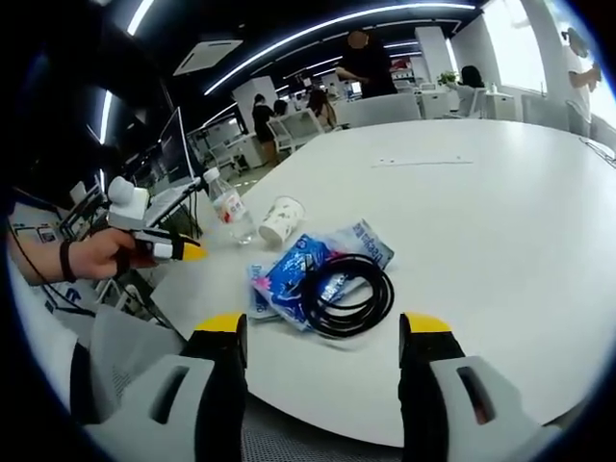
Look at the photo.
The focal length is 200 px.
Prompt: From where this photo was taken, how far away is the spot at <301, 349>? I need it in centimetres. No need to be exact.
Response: Around 21 centimetres.

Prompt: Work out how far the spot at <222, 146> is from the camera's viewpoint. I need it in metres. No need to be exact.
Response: 4.25 metres, roughly.

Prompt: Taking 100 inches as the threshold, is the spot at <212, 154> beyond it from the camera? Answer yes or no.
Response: Yes.

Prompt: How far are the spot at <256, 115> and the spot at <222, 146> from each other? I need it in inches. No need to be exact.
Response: I'd say 65 inches.

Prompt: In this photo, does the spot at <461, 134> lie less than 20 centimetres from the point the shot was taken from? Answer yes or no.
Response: No.

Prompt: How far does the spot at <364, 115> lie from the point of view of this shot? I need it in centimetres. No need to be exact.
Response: Maybe 110 centimetres.

